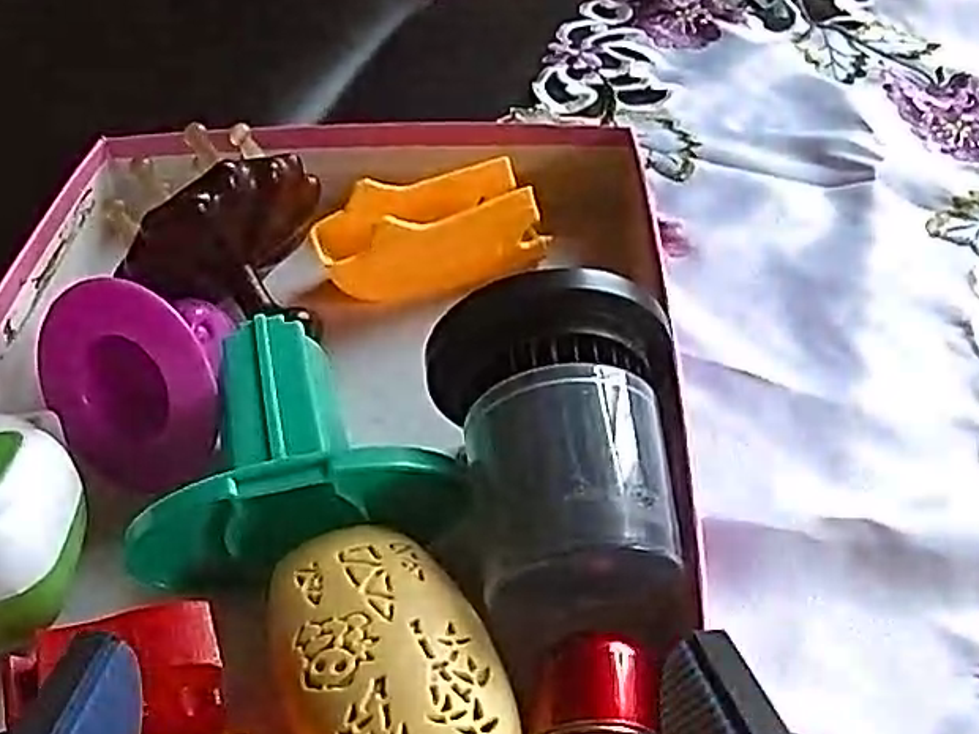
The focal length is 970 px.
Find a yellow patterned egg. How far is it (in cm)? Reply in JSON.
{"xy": [395, 687], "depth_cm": 17.1}
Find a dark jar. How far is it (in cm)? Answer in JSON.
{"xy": [572, 442], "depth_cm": 19.2}
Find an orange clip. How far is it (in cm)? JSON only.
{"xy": [430, 229], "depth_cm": 27.5}
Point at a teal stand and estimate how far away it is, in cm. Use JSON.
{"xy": [285, 482], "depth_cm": 19.9}
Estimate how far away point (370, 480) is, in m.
0.202
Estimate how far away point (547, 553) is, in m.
0.182
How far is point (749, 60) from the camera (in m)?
0.395
